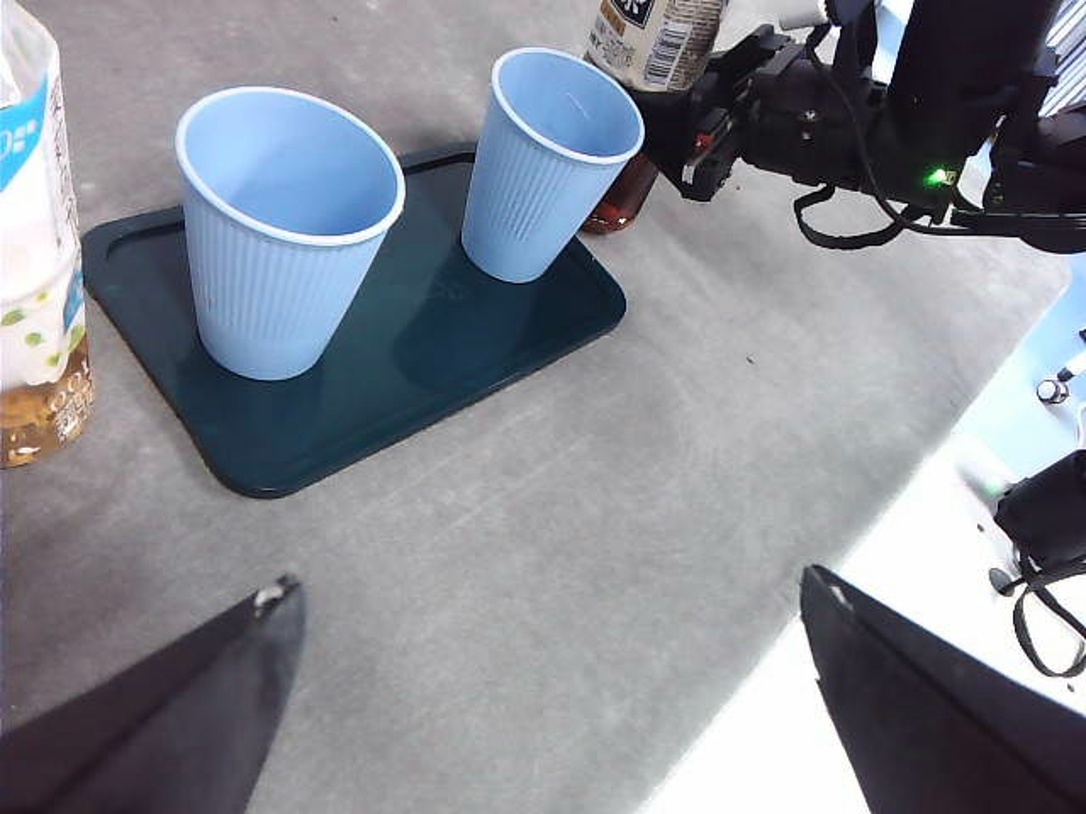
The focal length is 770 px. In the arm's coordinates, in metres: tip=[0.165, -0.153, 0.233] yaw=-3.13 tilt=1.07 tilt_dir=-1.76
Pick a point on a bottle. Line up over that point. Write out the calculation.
Bottle: at (46, 389)
Where the gripper would land: below the picture
Error right in the picture ≈ -0.141 m
Error up in the picture ≈ 0.127 m
Picture right, in the arm's axes = (cos(yaw), sin(yaw)) = (cos(-3.13), sin(-3.13)) = (-1.000, -0.012)
Picture up, in the arm's axes = (-sin(yaw), cos(yaw)) = (0.012, -1.000)
Move = error right × picture right + error up × picture up = -0.141 × (-1.000, -0.012) + 0.127 × (0.012, -1.000) = (0.143, -0.125) m
New position = tip + move = (0.165, -0.153) + (0.143, -0.125) = (0.308, -0.278) m
Distance to move = √(0.143² + (-0.125)²) = 0.190 m
Lined up before moving (within 0.02 m)? 0.190 ≥ 0.02, so no
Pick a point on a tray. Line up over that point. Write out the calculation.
Tray: at (435, 334)
Where the gripper would land: below the picture
Error right in the picture ≈ 0.001 m
Error up in the picture ≈ 0.242 m
Picture right, in the arm's axes = (cos(yaw), sin(yaw)) = (cos(-3.13), sin(-3.13)) = (-1.000, -0.012)
Picture up, in the arm's axes = (-sin(yaw), cos(yaw)) = (0.012, -1.000)
Move = error right × picture right + error up × picture up = 0.001 × (-1.000, -0.012) + 0.242 × (0.012, -1.000) = (0.002, -0.242) m
New position = tip + move = (0.165, -0.153) + (0.002, -0.242) = (0.167, -0.395) m
Distance to move = √(0.002² + (-0.242)²) = 0.242 m
Lined up before moving (within 0.02 m)? 0.242 ≥ 0.02, so no
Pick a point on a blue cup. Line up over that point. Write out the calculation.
Blue cup: at (292, 185)
Where the gripper would land: below the picture
Error right in the picture ≈ -0.080 m
Error up in the picture ≈ 0.239 m
Picture right, in the arm's axes = (cos(yaw), sin(yaw)) = (cos(-3.13), sin(-3.13)) = (-1.000, -0.012)
Picture up, in the arm's axes = (-sin(yaw), cos(yaw)) = (0.012, -1.000)
Move = error right × picture right + error up × picture up = -0.080 × (-1.000, -0.012) + 0.239 × (0.012, -1.000) = (0.083, -0.238) m
New position = tip + move = (0.165, -0.153) + (0.083, -0.238) = (0.248, -0.391) m
Distance to move = √(0.083² + (-0.238)²) = 0.252 m
Lined up before moving (within 0.02 m)? 0.252 ≥ 0.02, so no
